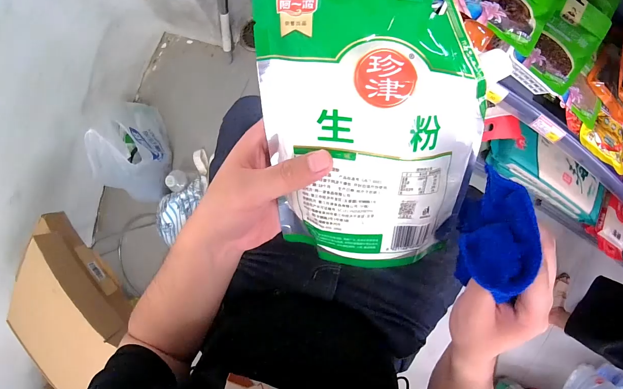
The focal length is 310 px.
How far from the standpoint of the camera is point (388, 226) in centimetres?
22.0

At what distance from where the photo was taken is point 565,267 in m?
0.985

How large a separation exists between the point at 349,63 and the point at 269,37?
0.050 m

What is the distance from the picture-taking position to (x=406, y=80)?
6.25 inches

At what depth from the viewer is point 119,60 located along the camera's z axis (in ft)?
2.639

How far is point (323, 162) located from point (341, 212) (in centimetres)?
4.2

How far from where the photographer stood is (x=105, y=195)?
101.2cm

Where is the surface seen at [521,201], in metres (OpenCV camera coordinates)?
(0.118, 0.002, 0.147)

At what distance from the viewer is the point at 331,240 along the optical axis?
0.232 meters

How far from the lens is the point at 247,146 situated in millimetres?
211

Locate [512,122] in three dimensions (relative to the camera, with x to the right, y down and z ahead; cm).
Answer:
(48.2, -18.8, 62.9)

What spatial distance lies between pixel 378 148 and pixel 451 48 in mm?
78

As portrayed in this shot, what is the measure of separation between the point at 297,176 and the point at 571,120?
0.544m

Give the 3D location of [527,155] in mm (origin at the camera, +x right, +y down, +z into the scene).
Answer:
(577, -118, 689)

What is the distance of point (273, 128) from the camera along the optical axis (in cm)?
19.8

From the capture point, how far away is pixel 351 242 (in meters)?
0.229
